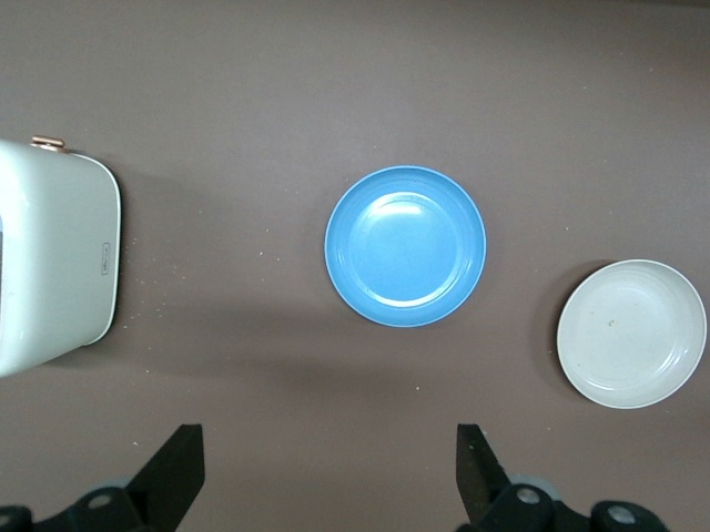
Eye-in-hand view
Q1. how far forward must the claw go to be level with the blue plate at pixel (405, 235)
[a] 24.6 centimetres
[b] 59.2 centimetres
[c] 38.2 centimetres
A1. [c]

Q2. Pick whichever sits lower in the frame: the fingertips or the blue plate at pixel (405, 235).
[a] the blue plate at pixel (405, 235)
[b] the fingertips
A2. [b]

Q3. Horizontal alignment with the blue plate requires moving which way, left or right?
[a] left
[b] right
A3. [b]

